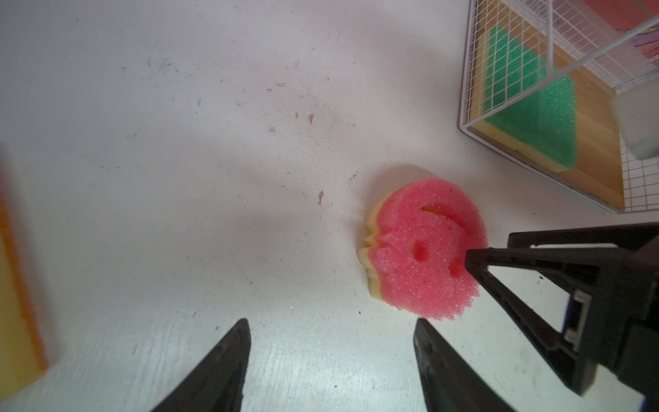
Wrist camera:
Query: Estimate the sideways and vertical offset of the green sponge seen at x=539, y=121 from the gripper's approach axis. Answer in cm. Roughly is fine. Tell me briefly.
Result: It's 22cm right and 5cm up.
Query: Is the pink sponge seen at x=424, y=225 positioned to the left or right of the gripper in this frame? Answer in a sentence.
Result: The pink sponge seen at x=424, y=225 is positioned to the gripper's right.
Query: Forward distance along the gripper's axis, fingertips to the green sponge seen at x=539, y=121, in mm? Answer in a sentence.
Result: In the pointing direction, the distance still to close between the jaws and the green sponge seen at x=539, y=121 is 196mm.
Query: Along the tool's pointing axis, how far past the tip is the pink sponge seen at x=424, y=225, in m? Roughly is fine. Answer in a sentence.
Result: The approach-axis offset between the TCP and the pink sponge seen at x=424, y=225 is 0.09m.
